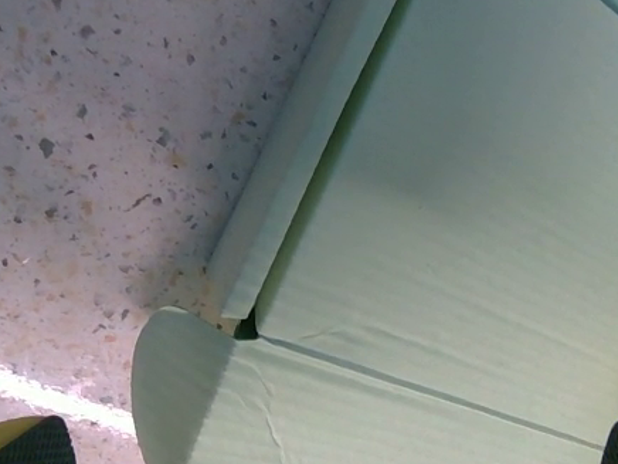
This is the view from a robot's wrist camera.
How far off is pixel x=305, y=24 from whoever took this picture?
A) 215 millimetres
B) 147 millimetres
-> B)
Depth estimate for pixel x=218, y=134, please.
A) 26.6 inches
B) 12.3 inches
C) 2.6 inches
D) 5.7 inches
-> D)
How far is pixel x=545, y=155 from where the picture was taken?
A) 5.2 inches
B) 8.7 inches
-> A)
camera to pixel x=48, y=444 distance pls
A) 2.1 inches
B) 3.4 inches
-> B)
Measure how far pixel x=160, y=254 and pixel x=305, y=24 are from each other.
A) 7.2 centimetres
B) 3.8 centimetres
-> A)
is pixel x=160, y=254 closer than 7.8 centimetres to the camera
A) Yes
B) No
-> B)
